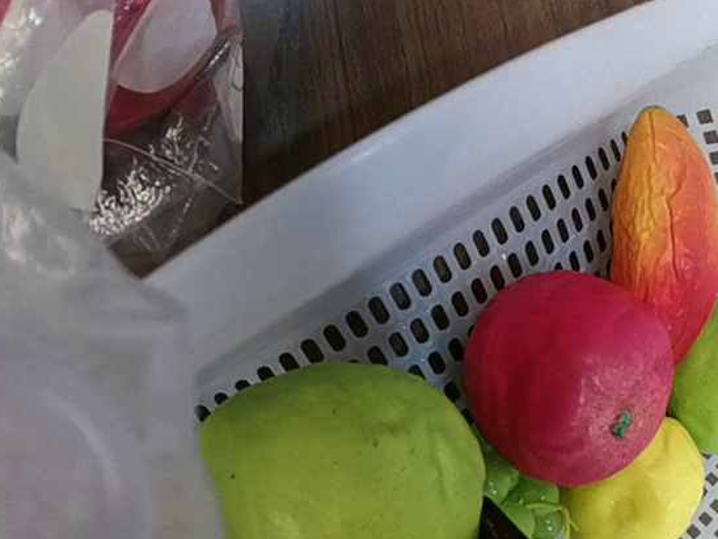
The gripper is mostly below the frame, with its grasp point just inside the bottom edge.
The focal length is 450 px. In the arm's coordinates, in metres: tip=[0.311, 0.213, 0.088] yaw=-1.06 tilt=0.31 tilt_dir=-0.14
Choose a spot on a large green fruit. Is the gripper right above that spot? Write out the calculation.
Large green fruit: at (340, 501)
Where the gripper would land: (295, 404)
Gap right in the picture ≈ -0.002 m
Gap up in the picture ≈ 0.021 m, after correcting for the viewing angle (in raw pixels, the point is below the landing spot)
Picture right, in the arm's axes = (cos(yaw), sin(yaw)) = (cos(-1.06), sin(-1.06)) = (0.489, -0.872)
Picture up, in the arm's axes = (-sin(yaw), cos(yaw)) = (0.872, 0.489)
Move = gap right × picture right + gap up × picture up = -0.002 × (0.489, -0.872) + 0.021 × (0.872, 0.489) = (0.017, 0.012) m
New position = tip + move = (0.311, 0.213) + (0.017, 0.012) = (0.328, 0.225) m
Length of the move = √(0.017² + 0.012²) = 0.021 m
Lined up (within 0.02 m)? 0.021 ≥ 0.02, so no
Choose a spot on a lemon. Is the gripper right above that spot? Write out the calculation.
Lemon: at (634, 508)
Where the gripper would land: (295, 404)
Gap right in the picture ≈ 0.135 m
Gap up in the picture ≈ -0.049 m
Picture right, in the arm's axes = (cos(yaw), sin(yaw)) = (cos(-1.06), sin(-1.06)) = (0.489, -0.872)
Picture up, in the arm's axes = (-sin(yaw), cos(yaw)) = (0.872, 0.489)
Move = gap right × picture right + gap up × picture up = 0.135 × (0.489, -0.872) + (-0.049) × (0.872, 0.489) = (0.023, -0.142) m
New position = tip + move = (0.311, 0.213) + (0.023, -0.142) = (0.334, 0.071) m
Length of the move = √(0.023² + (-0.142)²) = 0.144 m
Lined up (within 0.02 m)? 0.144 ≥ 0.02, so no
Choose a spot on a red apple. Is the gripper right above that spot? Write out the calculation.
Red apple: at (569, 377)
Where the gripper would land: (295, 404)
Gap right in the picture ≈ 0.071 m
Gap up in the picture ≈ 0.024 m
Picture right, in the arm's axes = (cos(yaw), sin(yaw)) = (cos(-1.06), sin(-1.06)) = (0.489, -0.872)
Picture up, in the arm's axes = (-sin(yaw), cos(yaw)) = (0.872, 0.489)
Move = gap right × picture right + gap up × picture up = 0.071 × (0.489, -0.872) + 0.024 × (0.872, 0.489) = (0.056, -0.050) m
New position = tip + move = (0.311, 0.213) + (0.056, -0.050) = (0.367, 0.163) m
Length of the move = √(0.056² + (-0.050)²) = 0.075 m
Lined up (within 0.02 m)? 0.075 ≥ 0.02, so no
